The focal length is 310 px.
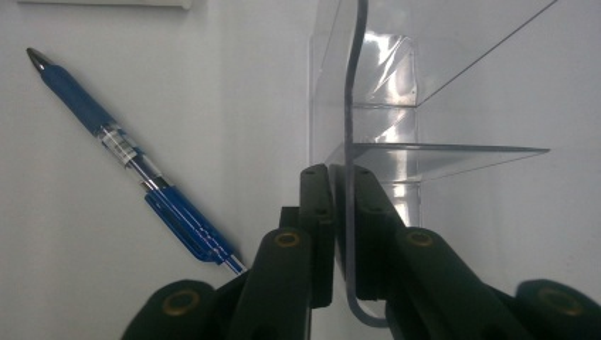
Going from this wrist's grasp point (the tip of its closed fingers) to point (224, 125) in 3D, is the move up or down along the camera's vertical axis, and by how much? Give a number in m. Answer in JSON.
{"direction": "up", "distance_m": 0.032}

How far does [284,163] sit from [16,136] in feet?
0.429

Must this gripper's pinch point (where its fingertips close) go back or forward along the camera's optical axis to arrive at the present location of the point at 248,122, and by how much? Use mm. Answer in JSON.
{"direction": "forward", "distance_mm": 48}

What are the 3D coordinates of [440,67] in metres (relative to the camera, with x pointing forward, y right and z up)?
(0.175, 0.080, 0.059)

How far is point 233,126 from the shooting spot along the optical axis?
0.522ft

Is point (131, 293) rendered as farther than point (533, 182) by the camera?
No

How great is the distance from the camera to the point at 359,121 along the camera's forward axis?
6.54 inches

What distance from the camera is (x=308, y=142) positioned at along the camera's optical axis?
0.530 feet

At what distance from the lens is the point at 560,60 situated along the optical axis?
183mm

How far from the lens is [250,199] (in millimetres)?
154

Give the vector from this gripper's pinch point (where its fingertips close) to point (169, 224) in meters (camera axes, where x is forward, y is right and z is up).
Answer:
(0.030, -0.069, -0.017)

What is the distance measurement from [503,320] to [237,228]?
0.398 ft

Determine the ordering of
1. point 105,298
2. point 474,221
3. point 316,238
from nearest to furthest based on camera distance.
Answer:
point 316,238 → point 105,298 → point 474,221

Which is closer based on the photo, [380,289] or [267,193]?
[380,289]

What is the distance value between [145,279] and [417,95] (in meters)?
0.170

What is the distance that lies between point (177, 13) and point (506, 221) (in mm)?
211

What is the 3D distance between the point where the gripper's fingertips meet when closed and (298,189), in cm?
4.6

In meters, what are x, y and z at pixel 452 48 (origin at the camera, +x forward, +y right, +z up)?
(0.177, 0.089, 0.071)

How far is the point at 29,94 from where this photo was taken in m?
0.152

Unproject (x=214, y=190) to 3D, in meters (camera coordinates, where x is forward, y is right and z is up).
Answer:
(0.153, -0.042, -0.010)

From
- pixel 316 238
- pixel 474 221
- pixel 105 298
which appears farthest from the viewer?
pixel 474 221

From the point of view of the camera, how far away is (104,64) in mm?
157

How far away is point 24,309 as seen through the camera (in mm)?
138

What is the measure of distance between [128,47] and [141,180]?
7.2cm

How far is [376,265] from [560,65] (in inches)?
7.62

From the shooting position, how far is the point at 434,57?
0.176 m

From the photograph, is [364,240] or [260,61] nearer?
[364,240]
